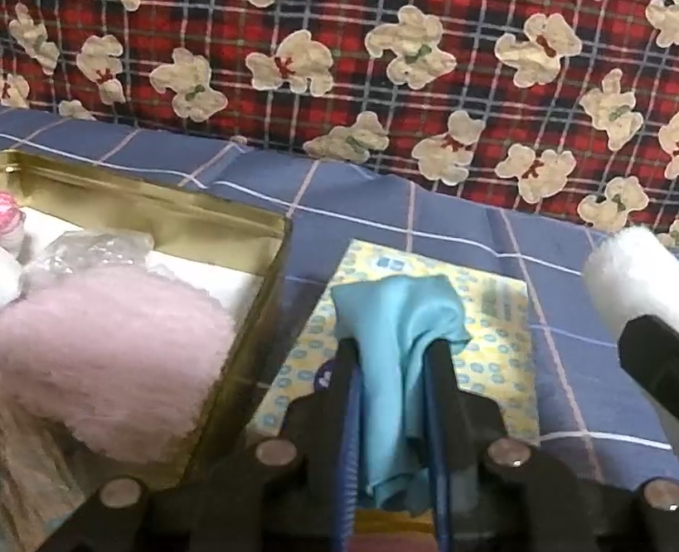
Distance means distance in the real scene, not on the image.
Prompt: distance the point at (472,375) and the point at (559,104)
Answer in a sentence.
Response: A string stretched from the point at (472,375) to the point at (559,104) would measure 332 millimeters.

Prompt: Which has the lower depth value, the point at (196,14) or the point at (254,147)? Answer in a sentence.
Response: Between the point at (196,14) and the point at (254,147), the lens is nearest to the point at (196,14).

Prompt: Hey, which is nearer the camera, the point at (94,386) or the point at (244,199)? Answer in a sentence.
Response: Between the point at (244,199) and the point at (94,386), the nearer to the camera turns out to be the point at (94,386).

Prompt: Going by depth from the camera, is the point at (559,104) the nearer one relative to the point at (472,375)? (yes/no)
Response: No.

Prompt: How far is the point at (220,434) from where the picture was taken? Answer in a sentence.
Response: From the lens, the point at (220,434) is about 152 millimeters away.

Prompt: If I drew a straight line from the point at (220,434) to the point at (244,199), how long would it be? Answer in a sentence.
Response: The vector from the point at (220,434) to the point at (244,199) has a length of 242 millimeters.

